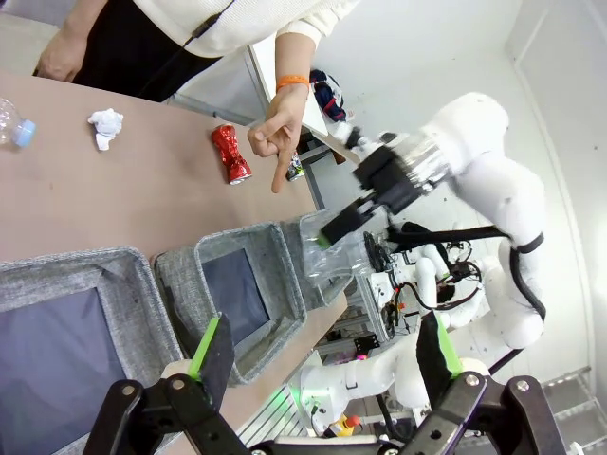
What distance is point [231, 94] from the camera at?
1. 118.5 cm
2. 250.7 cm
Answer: 2
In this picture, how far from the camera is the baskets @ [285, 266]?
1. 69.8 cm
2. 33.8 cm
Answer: 1
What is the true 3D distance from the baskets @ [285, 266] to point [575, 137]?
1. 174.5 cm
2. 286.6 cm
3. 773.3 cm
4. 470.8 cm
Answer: 2
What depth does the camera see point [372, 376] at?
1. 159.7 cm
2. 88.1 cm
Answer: 2
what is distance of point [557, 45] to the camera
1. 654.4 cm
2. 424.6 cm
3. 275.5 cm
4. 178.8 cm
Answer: 4
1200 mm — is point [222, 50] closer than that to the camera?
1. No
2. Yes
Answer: 2
